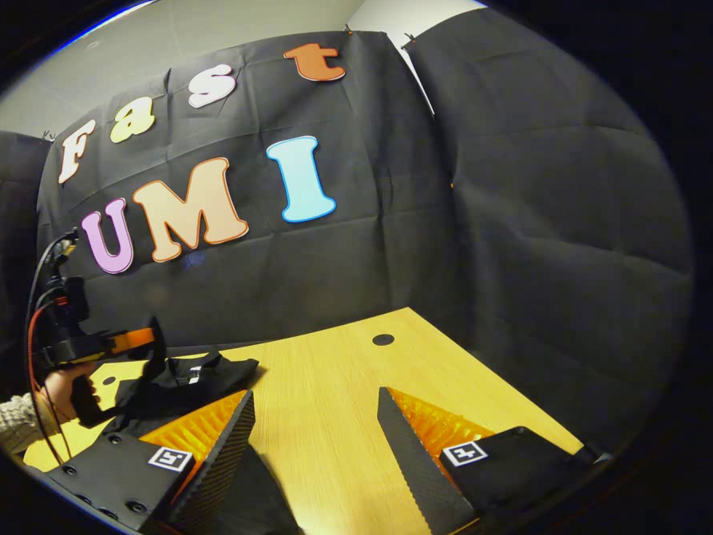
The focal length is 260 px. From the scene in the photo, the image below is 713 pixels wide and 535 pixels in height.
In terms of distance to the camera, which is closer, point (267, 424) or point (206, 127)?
point (267, 424)

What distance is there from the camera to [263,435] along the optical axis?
300 mm

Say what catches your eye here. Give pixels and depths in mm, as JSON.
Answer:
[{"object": "bench", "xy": [322, 385], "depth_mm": 433}]

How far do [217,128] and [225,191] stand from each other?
0.887 ft

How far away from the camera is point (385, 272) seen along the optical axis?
815 mm

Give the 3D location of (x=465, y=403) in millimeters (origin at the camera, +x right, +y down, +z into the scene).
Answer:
(184, 228, 334)

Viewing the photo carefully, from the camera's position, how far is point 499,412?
29.8 cm

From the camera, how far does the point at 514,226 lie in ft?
2.38

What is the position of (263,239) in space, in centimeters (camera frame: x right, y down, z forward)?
(-27.0, -10.1, 73.9)

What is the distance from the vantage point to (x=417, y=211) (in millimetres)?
814

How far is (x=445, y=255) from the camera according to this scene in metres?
0.87

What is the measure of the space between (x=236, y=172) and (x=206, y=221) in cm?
19.8

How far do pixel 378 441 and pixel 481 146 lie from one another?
0.96m

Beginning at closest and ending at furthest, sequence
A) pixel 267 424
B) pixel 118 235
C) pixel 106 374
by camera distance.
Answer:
pixel 267 424 → pixel 106 374 → pixel 118 235

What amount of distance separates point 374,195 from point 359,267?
0.25 meters

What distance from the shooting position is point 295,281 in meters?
0.77

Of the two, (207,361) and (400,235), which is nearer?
(207,361)

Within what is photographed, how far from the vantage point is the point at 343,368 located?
1.589 feet
